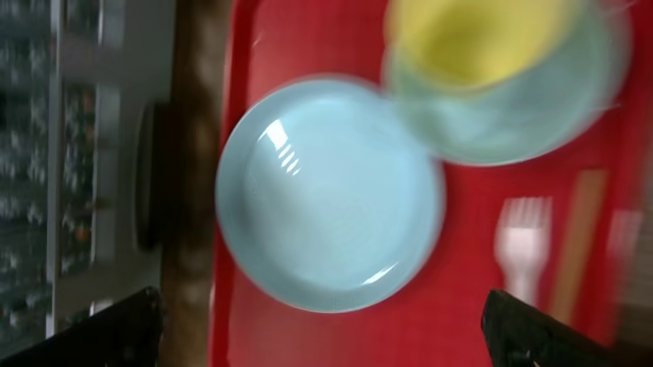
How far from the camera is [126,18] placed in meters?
0.274

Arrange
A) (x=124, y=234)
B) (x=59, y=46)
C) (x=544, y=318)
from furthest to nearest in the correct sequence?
(x=124, y=234), (x=59, y=46), (x=544, y=318)

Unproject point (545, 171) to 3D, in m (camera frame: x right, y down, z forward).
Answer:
(0.154, -0.007, 0.228)

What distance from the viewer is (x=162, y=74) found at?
12.44 inches

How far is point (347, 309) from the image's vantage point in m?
0.268

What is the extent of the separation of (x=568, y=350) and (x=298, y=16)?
285mm

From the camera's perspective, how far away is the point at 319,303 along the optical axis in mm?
276

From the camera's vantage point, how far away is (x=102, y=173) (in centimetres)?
27.6

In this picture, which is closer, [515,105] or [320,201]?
[515,105]

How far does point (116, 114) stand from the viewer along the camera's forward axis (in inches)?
11.05

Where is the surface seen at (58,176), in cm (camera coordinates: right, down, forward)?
(-19.9, -0.4, 24.6)

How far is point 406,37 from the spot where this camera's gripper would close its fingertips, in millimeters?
142

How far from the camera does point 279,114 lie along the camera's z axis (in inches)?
11.09

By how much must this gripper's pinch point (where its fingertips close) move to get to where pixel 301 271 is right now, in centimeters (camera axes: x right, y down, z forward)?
(-1.9, 4.3, 19.4)

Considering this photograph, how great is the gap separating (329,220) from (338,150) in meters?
0.059

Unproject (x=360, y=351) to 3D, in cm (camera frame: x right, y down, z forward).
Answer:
(3.2, 14.4, 28.0)

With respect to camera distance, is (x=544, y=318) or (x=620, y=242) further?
(x=620, y=242)

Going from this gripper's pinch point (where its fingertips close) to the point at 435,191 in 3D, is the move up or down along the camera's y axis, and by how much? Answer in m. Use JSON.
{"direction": "up", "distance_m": 0.028}

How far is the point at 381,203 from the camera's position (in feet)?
0.866

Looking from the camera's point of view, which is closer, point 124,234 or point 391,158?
point 391,158

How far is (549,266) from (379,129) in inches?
6.10

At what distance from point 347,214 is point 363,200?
0.018 meters

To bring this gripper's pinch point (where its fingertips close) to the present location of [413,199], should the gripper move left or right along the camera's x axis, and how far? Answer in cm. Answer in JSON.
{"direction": "right", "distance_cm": 6.9}

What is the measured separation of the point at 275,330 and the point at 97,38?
0.288 m

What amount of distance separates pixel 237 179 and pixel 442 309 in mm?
202

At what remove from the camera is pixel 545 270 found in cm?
23.1

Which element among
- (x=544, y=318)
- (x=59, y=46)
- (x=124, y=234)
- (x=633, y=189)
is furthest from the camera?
(x=124, y=234)
